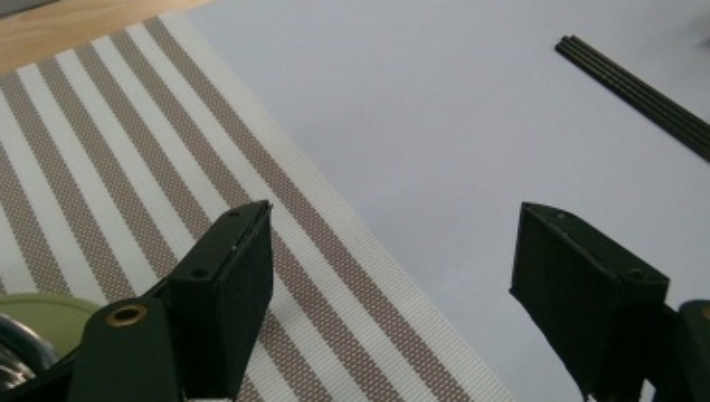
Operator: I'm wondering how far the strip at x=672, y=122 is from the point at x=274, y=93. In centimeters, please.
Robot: 23.9
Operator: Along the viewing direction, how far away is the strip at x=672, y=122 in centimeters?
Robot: 24.7
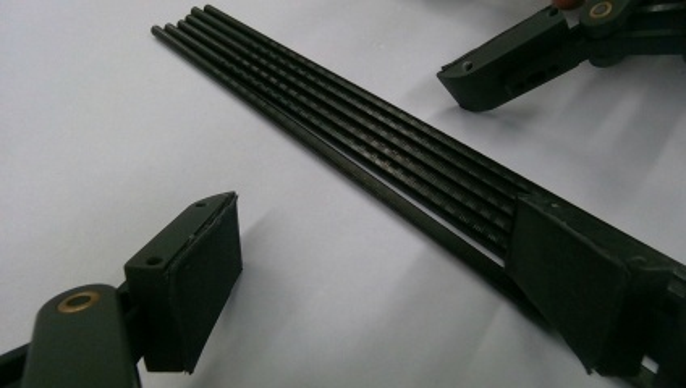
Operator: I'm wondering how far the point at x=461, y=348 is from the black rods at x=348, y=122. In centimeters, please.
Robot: 8.0
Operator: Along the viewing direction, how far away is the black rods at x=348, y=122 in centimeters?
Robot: 12.6
